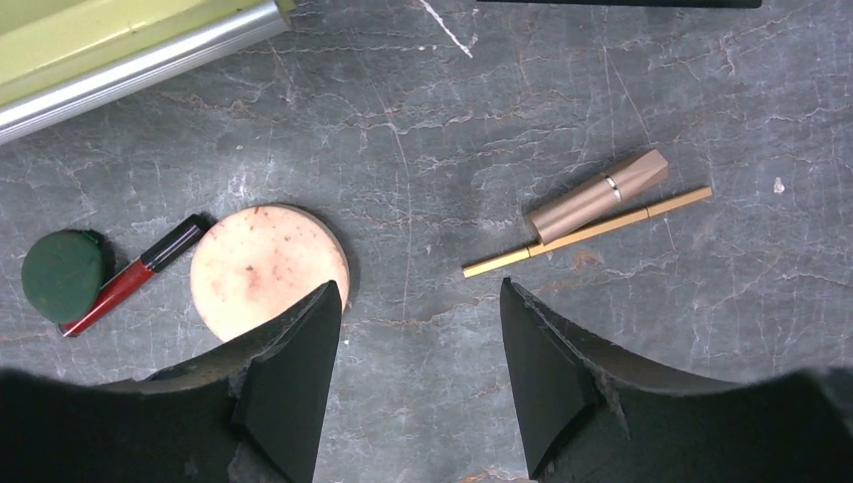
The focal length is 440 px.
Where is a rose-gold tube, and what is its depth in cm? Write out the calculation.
Position in the image: (638, 173)
Edges: (536, 230), (664, 158)
Apparent span = √((664 - 536)² + (230 - 158)²) = 147 px
True span ≈ 7.9 cm
Depth = focal length · true span / apparent span = 440 · 7.9 / 147 = 23.6 cm
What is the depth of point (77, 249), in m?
0.24
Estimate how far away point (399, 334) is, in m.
0.27
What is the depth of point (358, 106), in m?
0.24
